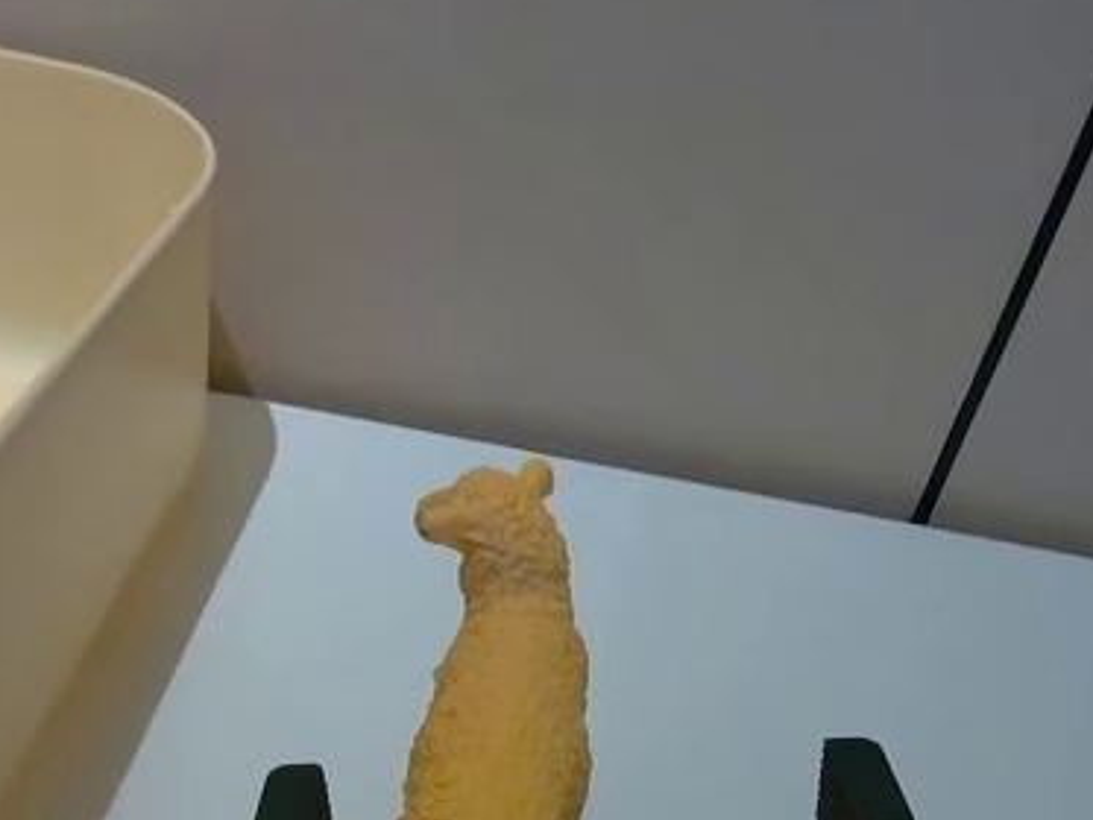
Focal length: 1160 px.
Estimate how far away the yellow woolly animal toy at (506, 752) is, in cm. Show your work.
Real size ≈ 2.8 cm
Endpoints: (416, 742), (593, 762)
Apparent size = sqrt((593 - 416)^2 + (762 - 742)^2) = 178 px
Distance from the camera = focal length * real size / apparent size = 1160 * 2.8 / 178 = 18.2 cm
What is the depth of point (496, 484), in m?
0.204
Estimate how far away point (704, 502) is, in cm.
32.4
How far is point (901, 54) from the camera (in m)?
0.263
